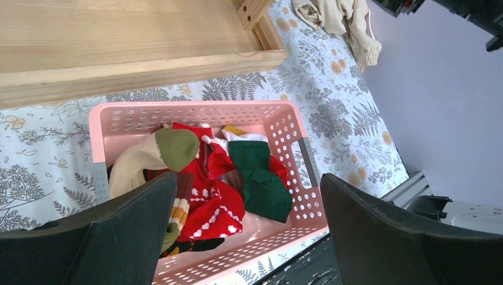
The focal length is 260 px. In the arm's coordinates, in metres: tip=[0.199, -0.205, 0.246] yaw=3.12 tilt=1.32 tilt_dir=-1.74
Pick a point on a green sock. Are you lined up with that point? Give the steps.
Green sock: at (266, 195)
Where the gripper would land if it went straight down: (161, 220)
Error right in the picture: about 0.138 m
Error up in the picture: about 0.040 m
Picture right, in the arm's axes = (cos(yaw), sin(yaw)) = (cos(3.12), sin(3.12)) = (-1.000, 0.022)
Picture up, in the arm's axes = (-sin(yaw), cos(yaw)) = (-0.022, -1.000)
Move = error right * picture right + error up * picture up = 0.138 * (-1.000, 0.022) + 0.040 * (-0.022, -1.000) = (-0.139, -0.037) m
Goal = tip + move = (0.199, -0.205) + (-0.139, -0.037) = (0.060, -0.242) m
Length of the move = sqrt((-0.139)^2 + (-0.037)^2) = 0.144 m
Lined up (within 0.02 m)? 0.144 >= 0.02, so no
